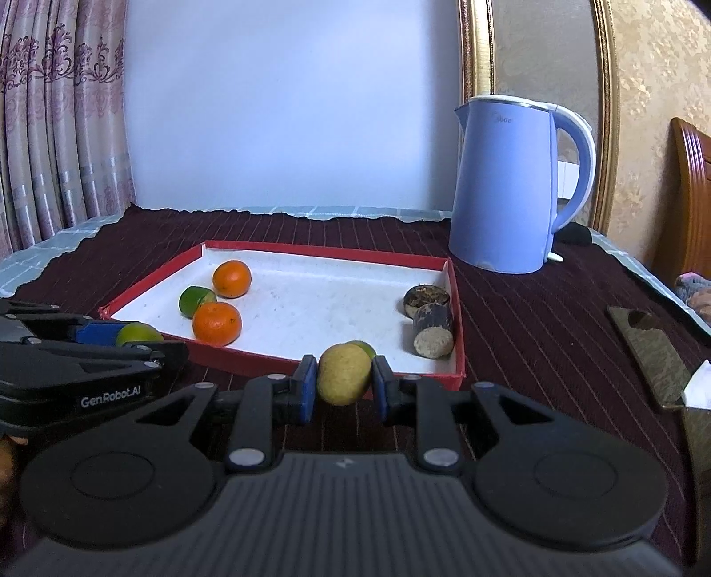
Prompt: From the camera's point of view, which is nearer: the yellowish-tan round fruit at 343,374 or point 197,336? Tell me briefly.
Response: The yellowish-tan round fruit at 343,374, by the look of it.

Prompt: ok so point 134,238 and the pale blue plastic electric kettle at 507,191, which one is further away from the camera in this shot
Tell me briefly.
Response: It's point 134,238.

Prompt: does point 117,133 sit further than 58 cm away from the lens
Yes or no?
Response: Yes.

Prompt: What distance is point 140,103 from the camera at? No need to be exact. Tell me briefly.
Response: The depth is 97 cm.

